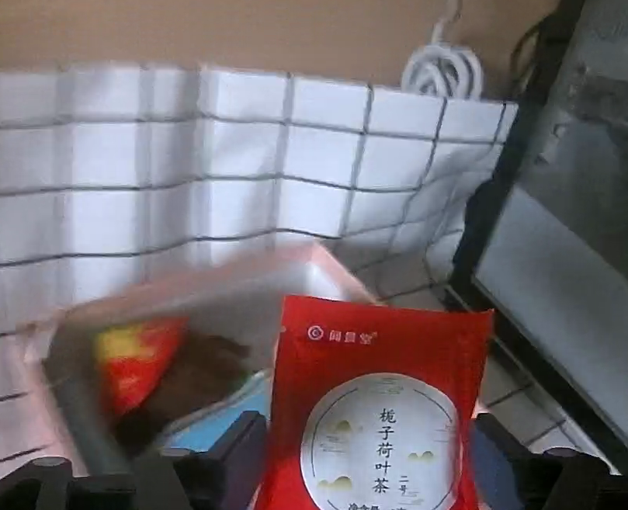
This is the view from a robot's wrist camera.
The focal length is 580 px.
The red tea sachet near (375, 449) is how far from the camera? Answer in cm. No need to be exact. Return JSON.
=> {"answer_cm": 14}
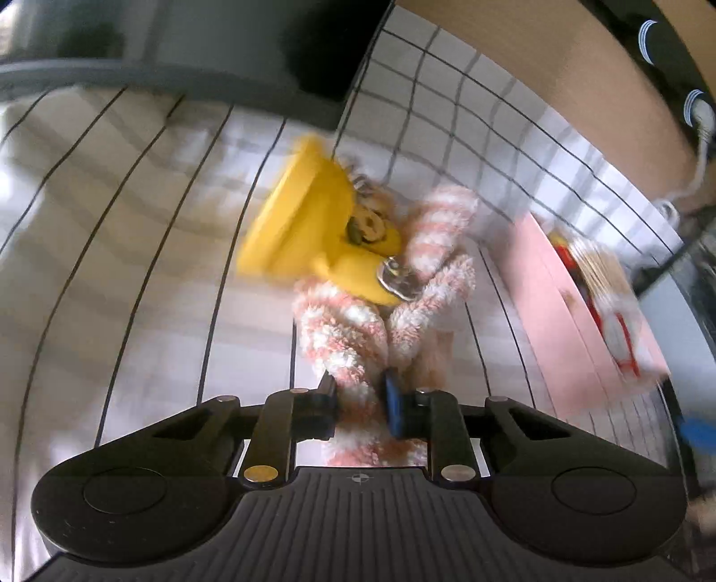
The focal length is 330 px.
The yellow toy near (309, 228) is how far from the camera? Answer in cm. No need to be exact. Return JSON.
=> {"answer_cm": 16}
